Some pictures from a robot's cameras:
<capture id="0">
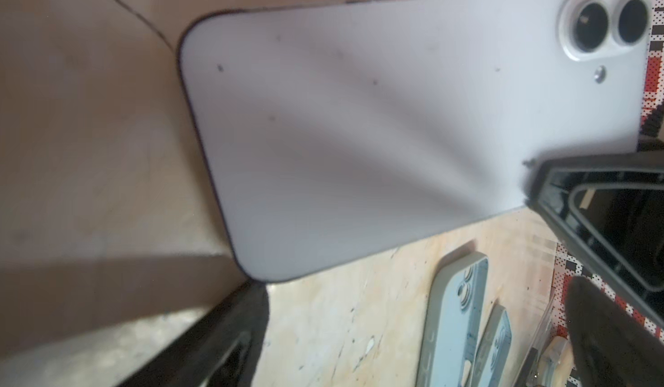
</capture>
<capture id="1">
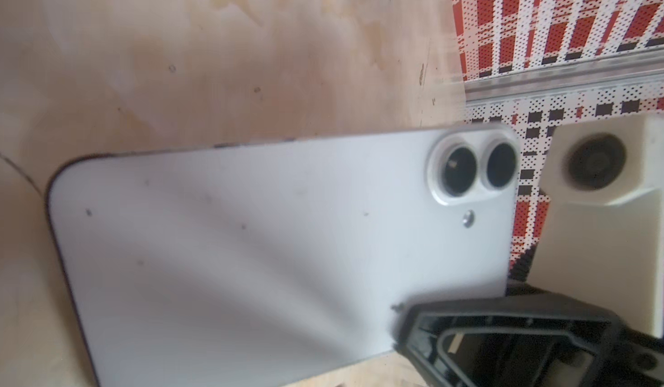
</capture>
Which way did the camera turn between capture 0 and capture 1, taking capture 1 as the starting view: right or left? left
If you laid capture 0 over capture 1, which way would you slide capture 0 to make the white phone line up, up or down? down
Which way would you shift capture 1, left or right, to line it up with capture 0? right
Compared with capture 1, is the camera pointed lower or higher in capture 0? lower
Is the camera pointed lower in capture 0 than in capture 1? yes
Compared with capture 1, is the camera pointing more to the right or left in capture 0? left
